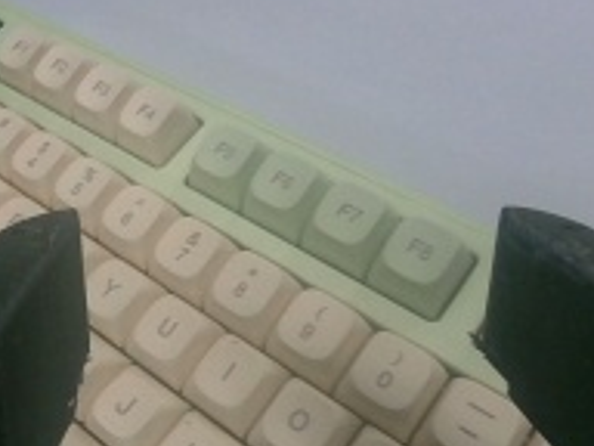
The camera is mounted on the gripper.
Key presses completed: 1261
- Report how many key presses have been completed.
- 1261 key presses
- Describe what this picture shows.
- A close-up of a light green keyboard with cream and green keys on a pale surface, with two dark gripper fingers at the left and right edges.
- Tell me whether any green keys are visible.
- Yes, there are green keys in view.
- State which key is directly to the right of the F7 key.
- The F8 key is directly to the right of the F7 key.
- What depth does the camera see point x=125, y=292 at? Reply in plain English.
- Its depth is about 158 millimeters.
